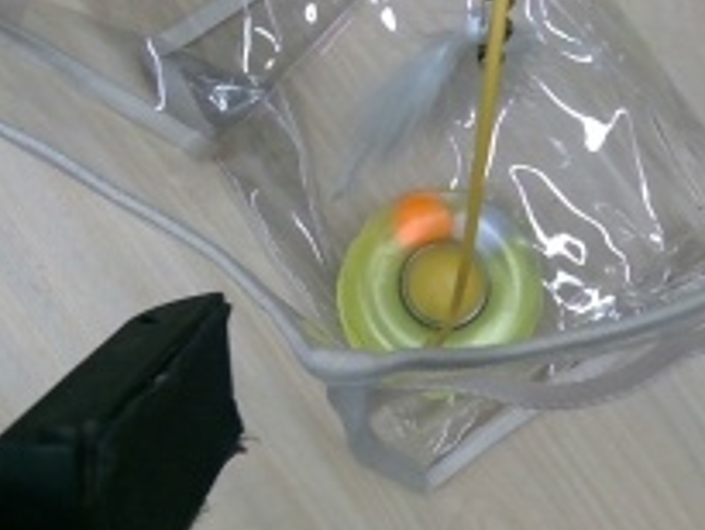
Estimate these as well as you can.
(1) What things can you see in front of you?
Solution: I can see a clear bag with grey edging, a round green object with an orange spot, a thin yellow stick, a pale feathery thing and a black gripper part, all over a light wood-look surface.
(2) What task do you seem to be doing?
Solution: Possibly putting items in or taking them out
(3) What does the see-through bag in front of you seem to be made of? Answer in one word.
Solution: Plastic
(4) Check whether the distance from the camera to the surface at (435,314) exceeds 0.6 m.
Solution: No
